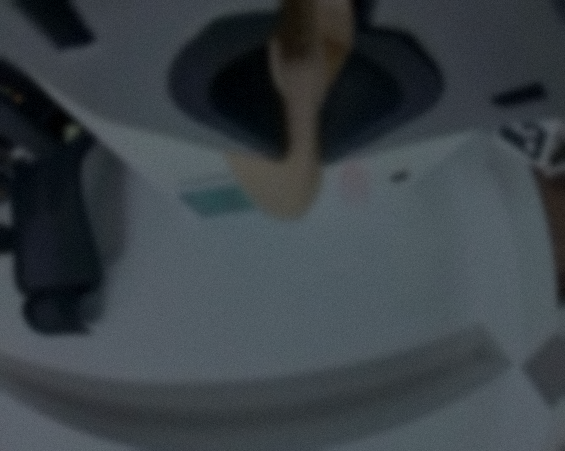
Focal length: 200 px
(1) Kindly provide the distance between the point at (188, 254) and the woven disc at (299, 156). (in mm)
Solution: 622 mm.
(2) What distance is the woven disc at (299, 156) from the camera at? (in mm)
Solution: 111 mm.
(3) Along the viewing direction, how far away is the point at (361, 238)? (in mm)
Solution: 630 mm.
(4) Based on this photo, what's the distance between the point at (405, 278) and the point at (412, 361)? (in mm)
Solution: 301 mm.
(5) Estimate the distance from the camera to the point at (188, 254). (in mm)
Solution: 629 mm.
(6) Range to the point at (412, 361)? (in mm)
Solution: 498 mm.
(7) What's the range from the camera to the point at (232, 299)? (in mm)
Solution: 584 mm.
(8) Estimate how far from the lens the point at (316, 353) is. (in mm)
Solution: 526 mm.
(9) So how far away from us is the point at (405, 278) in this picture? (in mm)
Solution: 586 mm.
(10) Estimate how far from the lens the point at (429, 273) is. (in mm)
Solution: 588 mm.
